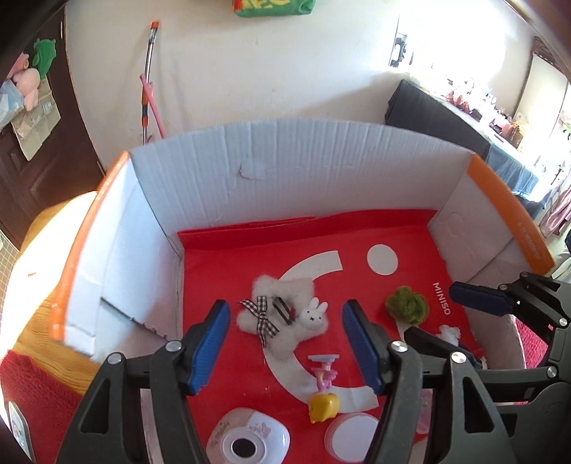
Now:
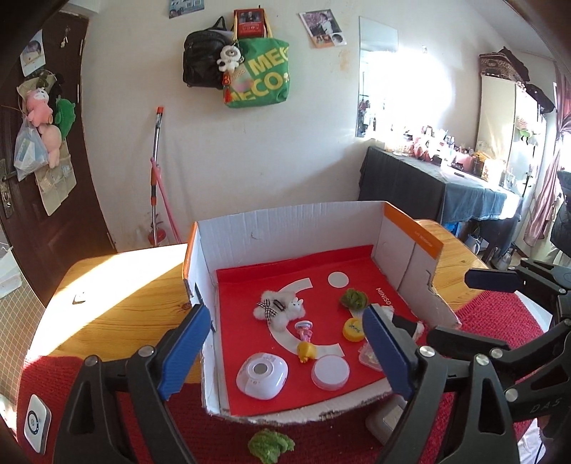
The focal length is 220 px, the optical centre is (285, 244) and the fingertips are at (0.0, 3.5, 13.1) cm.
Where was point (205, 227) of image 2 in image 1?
[145, 157]
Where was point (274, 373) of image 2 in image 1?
[267, 458]
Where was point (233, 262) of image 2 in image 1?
[206, 219]
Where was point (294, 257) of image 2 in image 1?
[317, 213]
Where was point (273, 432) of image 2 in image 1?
out of view
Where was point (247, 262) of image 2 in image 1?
[232, 220]
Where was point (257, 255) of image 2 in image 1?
[250, 207]
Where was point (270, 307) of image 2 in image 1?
[267, 316]
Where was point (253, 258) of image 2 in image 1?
[243, 212]
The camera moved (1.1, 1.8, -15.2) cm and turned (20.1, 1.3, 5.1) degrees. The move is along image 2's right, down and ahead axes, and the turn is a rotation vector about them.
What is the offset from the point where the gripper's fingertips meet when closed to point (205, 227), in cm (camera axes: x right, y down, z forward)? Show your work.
Match in image 1: (145, 157)
Lens distortion: too large to triangulate
Depth by eye ≈ 27.3 cm
Right of the camera ≈ -10.5 cm
Down from the camera ≈ -2.2 cm
From the fingertips = (right, down, depth) − fingertips = (-10.5, -2.2, 27.3) − (0.0, 3.5, 13.1) = (-10.5, -5.7, 14.2) cm
Would closing now pinch that exact spot? no
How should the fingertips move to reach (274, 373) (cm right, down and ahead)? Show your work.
Match in image 1: (267, 458)
Lens distortion: too large to triangulate
Depth by eye ≈ 18.7 cm
Right of the camera ≈ -1.1 cm
Down from the camera ≈ 12.5 cm
From the fingertips = (right, down, depth) − fingertips = (-1.1, 12.5, 18.7) − (0.0, 3.5, 13.1) = (-1.1, 9.0, 5.6) cm
Would closing now pinch that exact spot? no
